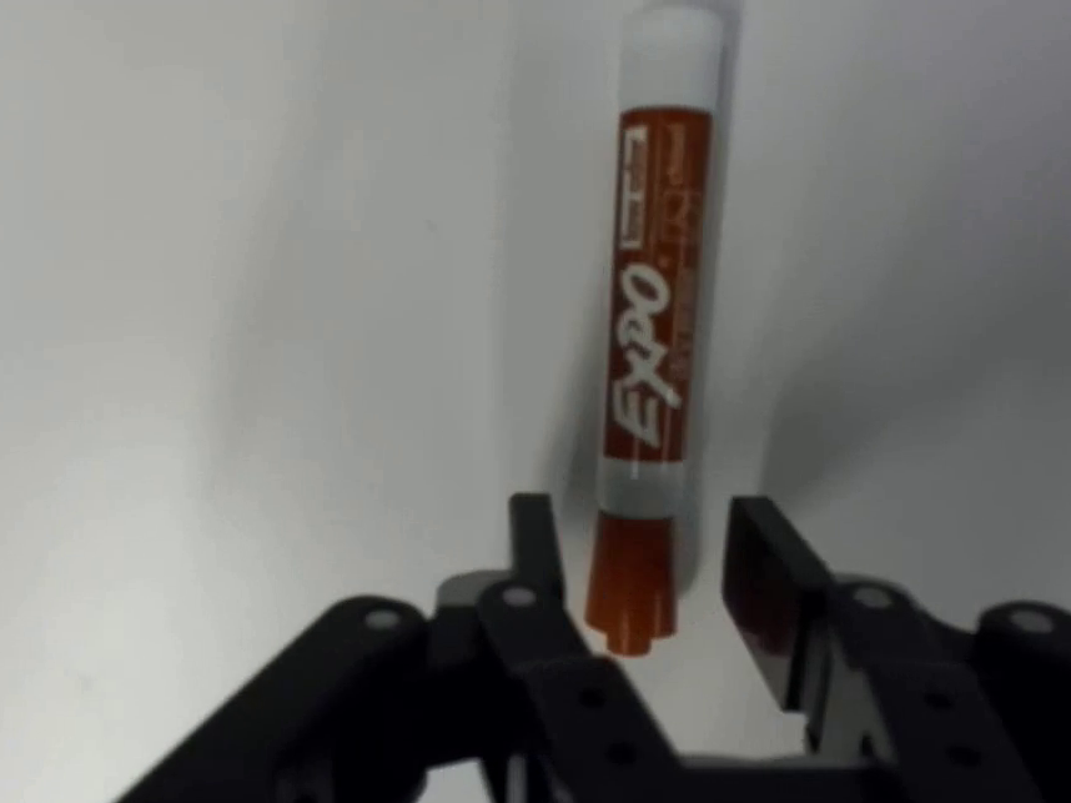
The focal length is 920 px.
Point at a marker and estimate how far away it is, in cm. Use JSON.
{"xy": [670, 58], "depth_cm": 17.5}
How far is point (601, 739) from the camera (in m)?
0.091
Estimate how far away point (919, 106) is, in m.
0.182
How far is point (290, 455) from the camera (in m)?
0.198
